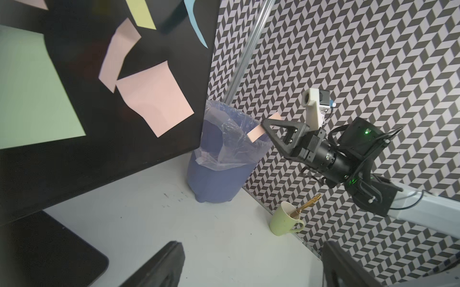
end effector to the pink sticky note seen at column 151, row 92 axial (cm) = 16.6
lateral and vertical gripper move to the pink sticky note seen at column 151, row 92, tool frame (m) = 0.122 to the left, 0.058 up
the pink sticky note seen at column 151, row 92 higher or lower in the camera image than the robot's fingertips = higher
